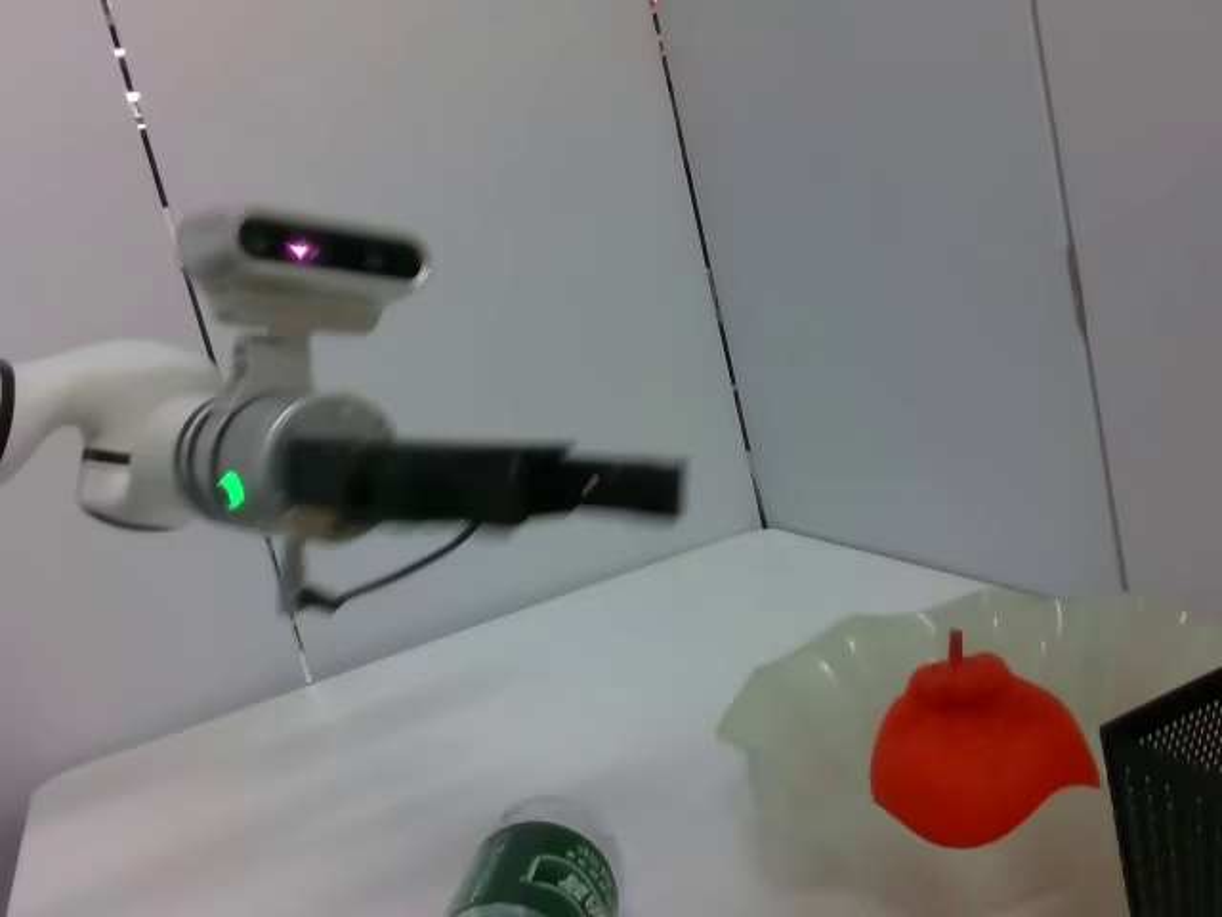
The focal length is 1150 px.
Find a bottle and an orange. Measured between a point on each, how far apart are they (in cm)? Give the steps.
Bottle: at (543, 877), depth ≈ 41.4 cm
Orange: at (976, 755), depth ≈ 44.6 cm
Gap across the image ≈ 16.8 cm
Depth gap = 44.6 - 41.4 = 3.2 cm
Total distance = sqrt(gap across the image^2 + depth gap^2) = sqrt(16.8^2 + 3.2^2) = 17.1 cm
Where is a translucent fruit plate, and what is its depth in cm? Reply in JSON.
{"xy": [841, 696], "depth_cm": 55.8}
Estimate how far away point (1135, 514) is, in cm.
64.0
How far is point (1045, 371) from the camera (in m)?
0.671
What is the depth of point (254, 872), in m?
0.612
